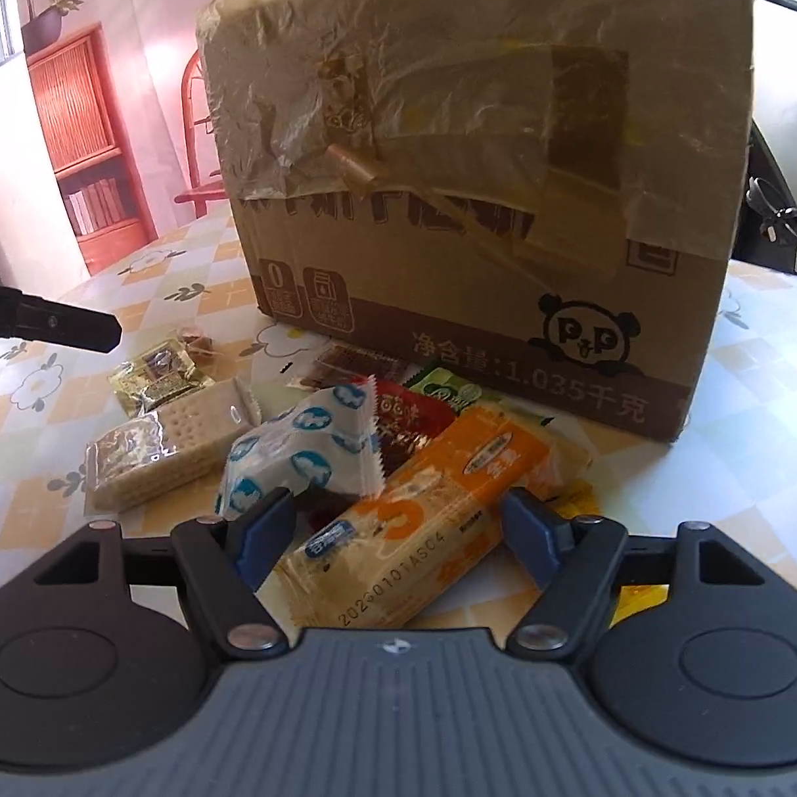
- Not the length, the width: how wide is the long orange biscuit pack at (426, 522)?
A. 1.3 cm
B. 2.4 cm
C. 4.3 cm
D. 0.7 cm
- C.
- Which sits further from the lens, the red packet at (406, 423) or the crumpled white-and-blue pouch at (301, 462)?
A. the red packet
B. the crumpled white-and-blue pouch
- A.
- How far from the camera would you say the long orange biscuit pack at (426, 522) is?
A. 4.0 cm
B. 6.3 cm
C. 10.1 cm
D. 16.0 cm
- D.
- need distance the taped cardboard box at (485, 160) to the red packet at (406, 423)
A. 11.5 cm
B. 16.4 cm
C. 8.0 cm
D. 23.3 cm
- A.
